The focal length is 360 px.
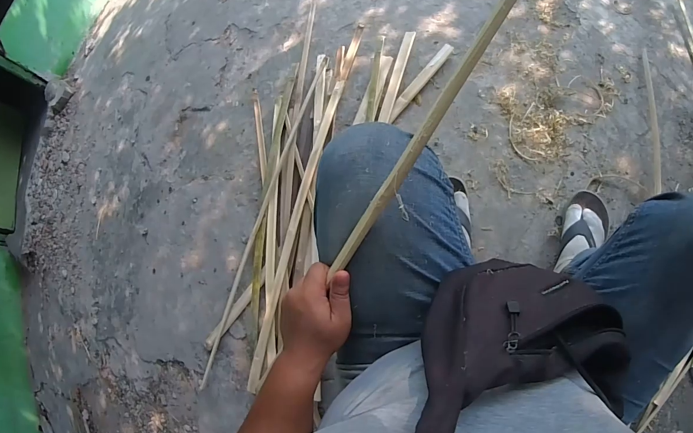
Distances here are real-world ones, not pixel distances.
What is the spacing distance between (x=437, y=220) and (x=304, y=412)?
0.277 metres

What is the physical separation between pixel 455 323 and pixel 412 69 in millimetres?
694

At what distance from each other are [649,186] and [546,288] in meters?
0.589

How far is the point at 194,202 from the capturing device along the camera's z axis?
92.2 cm

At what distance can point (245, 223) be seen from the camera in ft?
2.855

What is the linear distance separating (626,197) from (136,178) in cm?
135.9

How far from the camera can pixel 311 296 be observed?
0.403m

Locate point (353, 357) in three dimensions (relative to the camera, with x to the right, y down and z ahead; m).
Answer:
(0.004, 0.178, 0.433)

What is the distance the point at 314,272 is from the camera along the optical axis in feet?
1.370

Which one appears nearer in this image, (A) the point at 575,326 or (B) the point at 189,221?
(A) the point at 575,326

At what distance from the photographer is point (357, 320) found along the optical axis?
41.0 centimetres

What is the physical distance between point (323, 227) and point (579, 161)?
618mm

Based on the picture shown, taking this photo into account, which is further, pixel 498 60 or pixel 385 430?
pixel 498 60

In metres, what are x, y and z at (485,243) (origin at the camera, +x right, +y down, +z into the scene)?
(0.295, 0.060, 0.731)

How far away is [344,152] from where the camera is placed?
0.401m

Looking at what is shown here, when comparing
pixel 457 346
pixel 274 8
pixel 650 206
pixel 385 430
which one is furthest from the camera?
pixel 274 8

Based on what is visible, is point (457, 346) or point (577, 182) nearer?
point (457, 346)

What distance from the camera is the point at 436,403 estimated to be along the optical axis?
23.9cm

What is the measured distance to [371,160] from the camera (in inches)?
15.45

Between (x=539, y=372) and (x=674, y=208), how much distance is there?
0.255 m

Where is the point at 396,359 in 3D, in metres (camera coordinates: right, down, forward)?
(0.049, 0.155, 0.365)

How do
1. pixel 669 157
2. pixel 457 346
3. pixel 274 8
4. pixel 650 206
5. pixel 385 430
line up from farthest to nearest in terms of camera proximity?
pixel 274 8 > pixel 669 157 > pixel 650 206 > pixel 457 346 > pixel 385 430

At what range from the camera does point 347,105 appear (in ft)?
2.817
